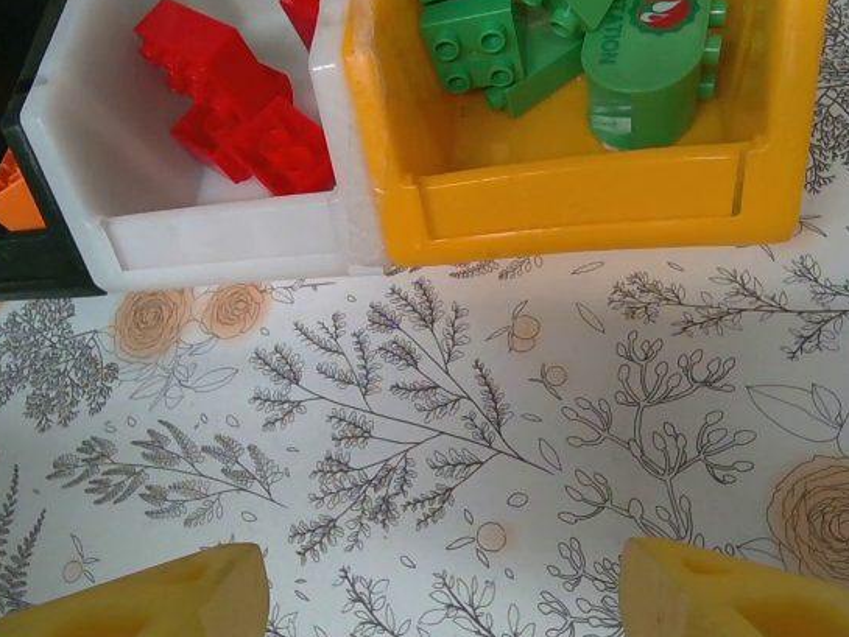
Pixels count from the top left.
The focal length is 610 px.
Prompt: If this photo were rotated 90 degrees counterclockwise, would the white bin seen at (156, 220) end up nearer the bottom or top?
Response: bottom

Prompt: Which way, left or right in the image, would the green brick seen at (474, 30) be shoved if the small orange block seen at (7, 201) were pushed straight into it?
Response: right

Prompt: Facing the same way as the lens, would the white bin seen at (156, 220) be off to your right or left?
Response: left

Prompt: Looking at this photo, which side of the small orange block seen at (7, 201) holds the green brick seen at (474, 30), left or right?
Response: right

